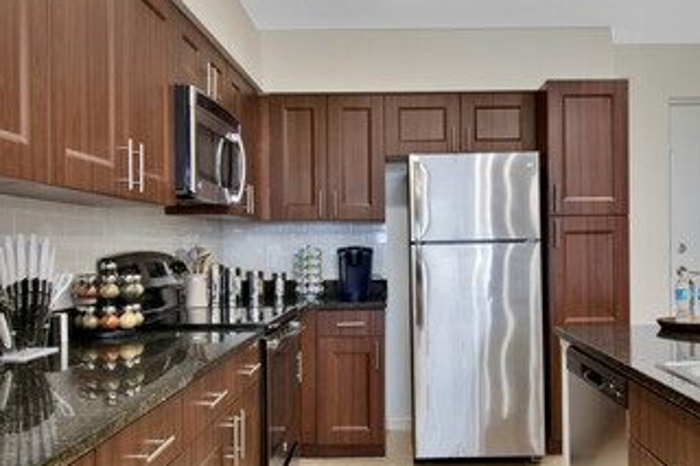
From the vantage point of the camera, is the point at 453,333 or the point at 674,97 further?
the point at 674,97

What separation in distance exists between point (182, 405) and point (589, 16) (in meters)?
3.34

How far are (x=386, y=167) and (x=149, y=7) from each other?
207 cm

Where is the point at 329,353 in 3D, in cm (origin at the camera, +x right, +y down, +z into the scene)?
(-11, 70, 380)

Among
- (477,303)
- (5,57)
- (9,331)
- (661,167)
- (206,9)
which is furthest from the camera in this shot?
(661,167)

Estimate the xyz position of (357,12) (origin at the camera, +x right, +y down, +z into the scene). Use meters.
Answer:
(0.06, -1.26, 3.87)

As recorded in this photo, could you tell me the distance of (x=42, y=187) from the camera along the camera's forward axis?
177 centimetres

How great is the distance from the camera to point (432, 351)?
3638 mm

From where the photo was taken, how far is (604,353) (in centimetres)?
181

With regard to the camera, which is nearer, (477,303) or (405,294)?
(477,303)

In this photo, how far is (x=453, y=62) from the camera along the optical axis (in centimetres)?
407

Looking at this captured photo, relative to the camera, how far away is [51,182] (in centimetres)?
168

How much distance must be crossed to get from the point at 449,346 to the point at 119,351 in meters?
2.07

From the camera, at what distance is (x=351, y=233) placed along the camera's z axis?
437 cm

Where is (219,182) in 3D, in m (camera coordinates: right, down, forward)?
(-0.55, -0.21, 2.91)

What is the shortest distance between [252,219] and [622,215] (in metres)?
2.17

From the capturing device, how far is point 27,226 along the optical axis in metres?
2.17

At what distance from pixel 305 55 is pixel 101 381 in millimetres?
3003

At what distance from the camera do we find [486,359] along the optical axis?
3.61 metres

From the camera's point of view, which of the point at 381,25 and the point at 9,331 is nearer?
the point at 9,331

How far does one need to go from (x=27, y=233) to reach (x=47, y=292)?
29cm

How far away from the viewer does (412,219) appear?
3.66 m

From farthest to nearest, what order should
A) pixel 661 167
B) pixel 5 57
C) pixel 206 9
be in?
pixel 661 167 > pixel 206 9 > pixel 5 57
